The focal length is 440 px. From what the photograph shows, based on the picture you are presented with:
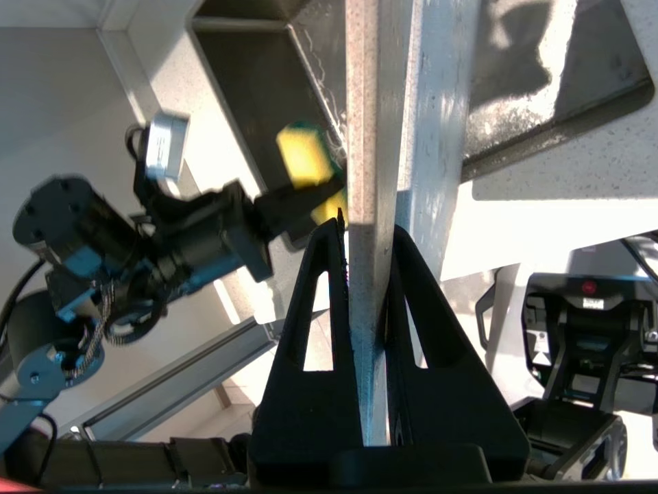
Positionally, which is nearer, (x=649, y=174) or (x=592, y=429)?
(x=649, y=174)

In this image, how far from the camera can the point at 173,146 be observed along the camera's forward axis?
1.028ft

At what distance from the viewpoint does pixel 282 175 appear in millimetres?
744

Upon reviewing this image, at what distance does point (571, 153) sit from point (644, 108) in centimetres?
6.2

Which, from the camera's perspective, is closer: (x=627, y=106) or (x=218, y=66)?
(x=627, y=106)

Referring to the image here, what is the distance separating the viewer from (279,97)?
30.52 inches

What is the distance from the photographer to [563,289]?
3.551ft

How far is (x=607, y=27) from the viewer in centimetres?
52.4

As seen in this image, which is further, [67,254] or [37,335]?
[37,335]

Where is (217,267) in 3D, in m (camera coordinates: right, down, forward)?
(-0.087, 0.016, 0.342)

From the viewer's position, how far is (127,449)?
20.31 inches

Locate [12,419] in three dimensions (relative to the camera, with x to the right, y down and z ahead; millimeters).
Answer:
(-253, 138, 343)

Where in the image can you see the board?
[380, 138]

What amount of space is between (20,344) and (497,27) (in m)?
0.649

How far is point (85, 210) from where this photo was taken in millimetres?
280

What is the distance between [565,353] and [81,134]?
113.2 cm

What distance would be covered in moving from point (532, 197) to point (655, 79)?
0.437 feet

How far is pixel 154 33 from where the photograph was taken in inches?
28.86
